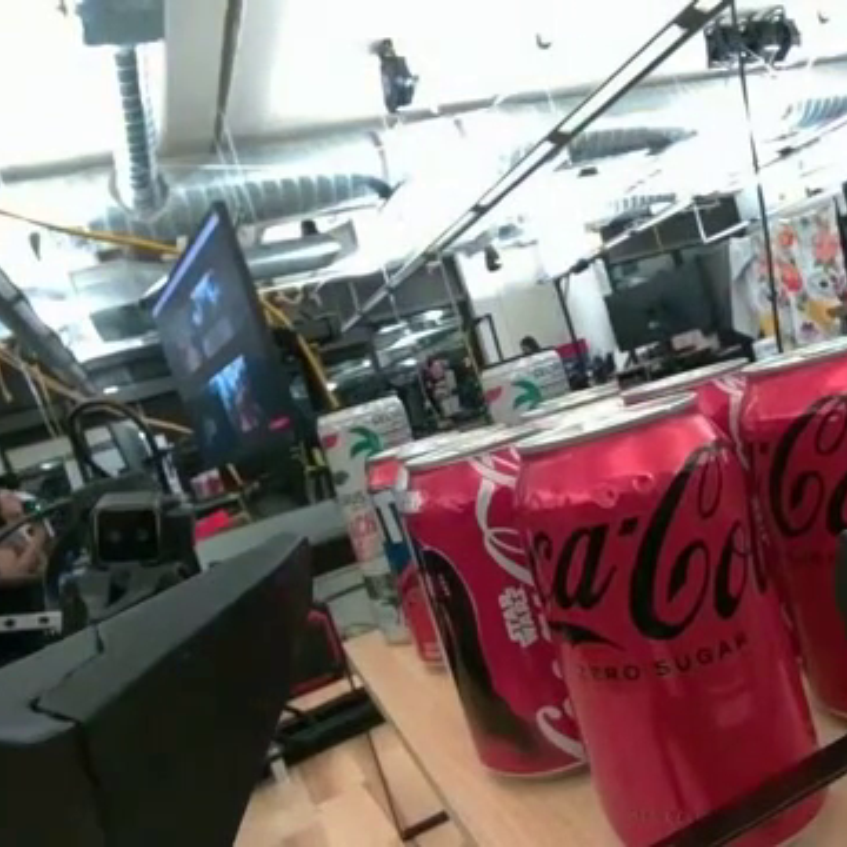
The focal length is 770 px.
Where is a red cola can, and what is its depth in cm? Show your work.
Location: (459, 490)
Edge pixels: (461, 440), (517, 774)
Apparent size = √((517 - 461)² + (774 - 440)²) = 339 px
Actual size ≈ 12.0 cm
Depth = focal length × actual size / apparent size = 770 × 12.0 / 339 = 27.3 cm
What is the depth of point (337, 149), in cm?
460.9
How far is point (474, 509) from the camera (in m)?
0.262
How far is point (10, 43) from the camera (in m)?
3.187
